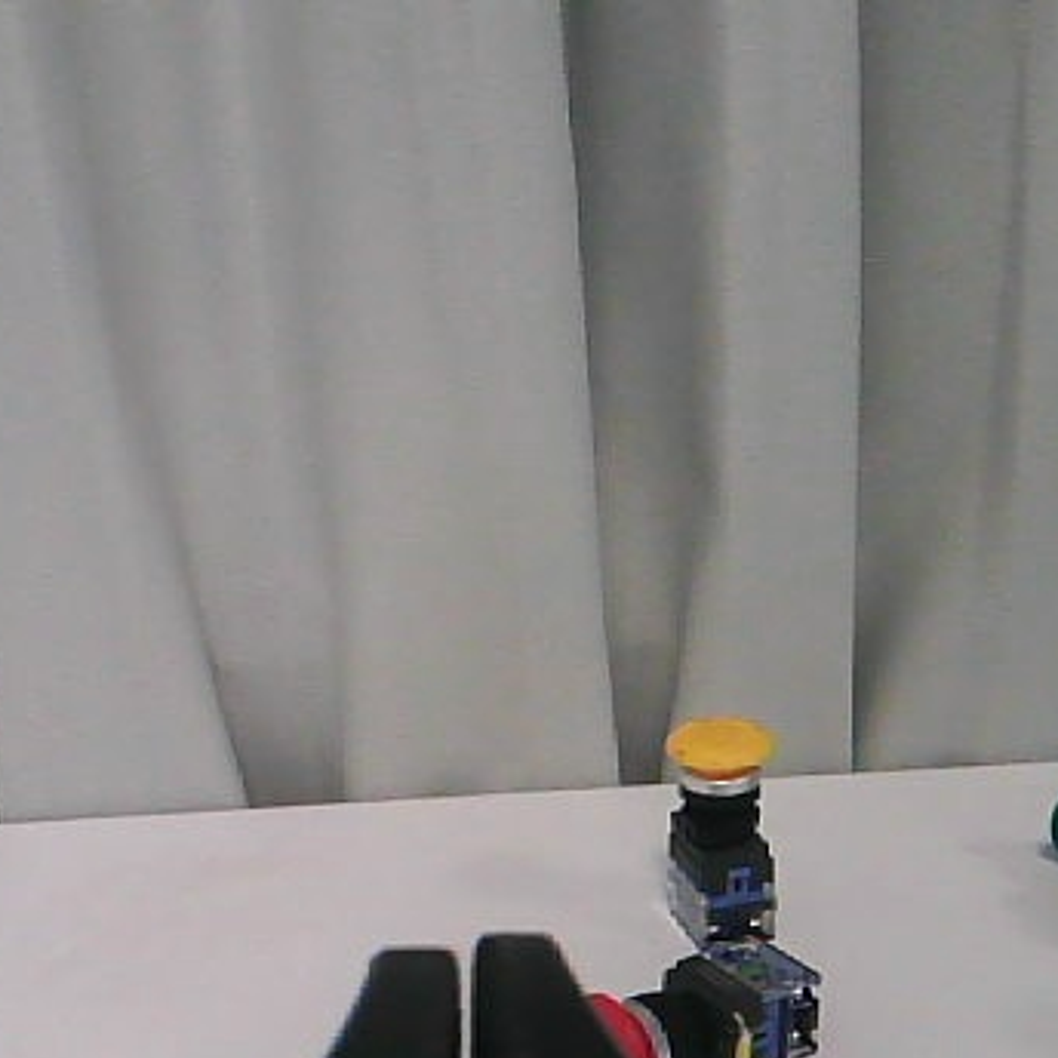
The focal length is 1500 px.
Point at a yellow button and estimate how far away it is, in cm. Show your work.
Pixel: (711, 745)
Endpoints: (668, 748), (773, 748)
Size in the image = 773 - 668 = 105 px
True size ≈ 3.6 cm
Depth = focal length · true size / size in the image = 1500 · 3.6 / 105 = 51.4 cm
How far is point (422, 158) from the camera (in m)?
0.58
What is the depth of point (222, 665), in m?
0.68
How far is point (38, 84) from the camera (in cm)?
57.3
